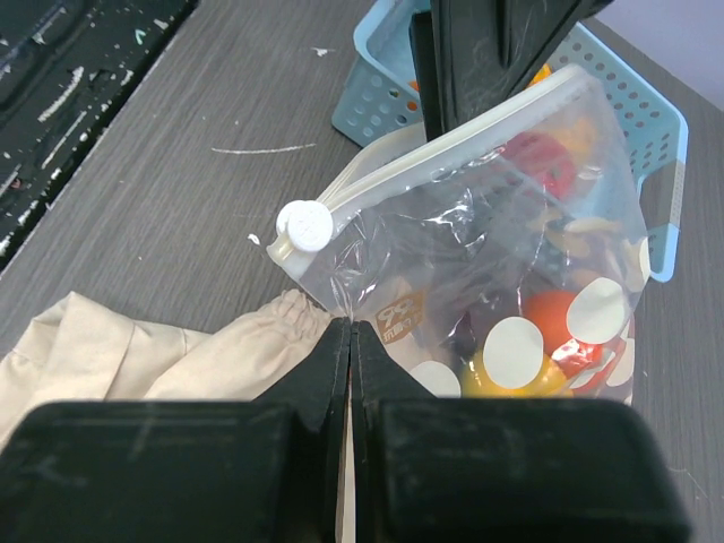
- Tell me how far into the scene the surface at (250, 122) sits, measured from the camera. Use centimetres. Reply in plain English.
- The image puts the surface at (250, 122) at a depth of 33.4 centimeters.
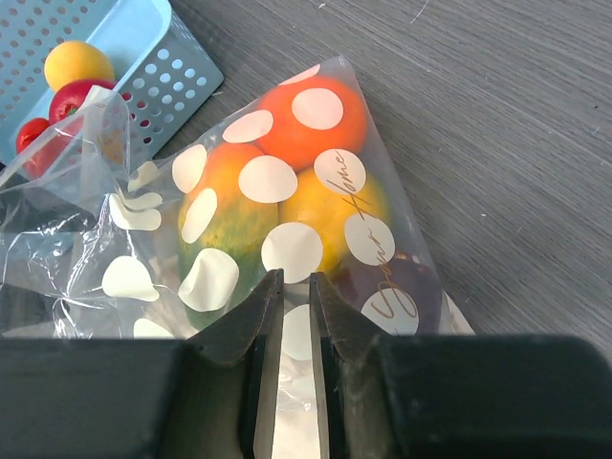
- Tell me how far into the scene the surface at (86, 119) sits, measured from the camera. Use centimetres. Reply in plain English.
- The image puts the surface at (86, 119) at a depth of 22.7 centimeters.
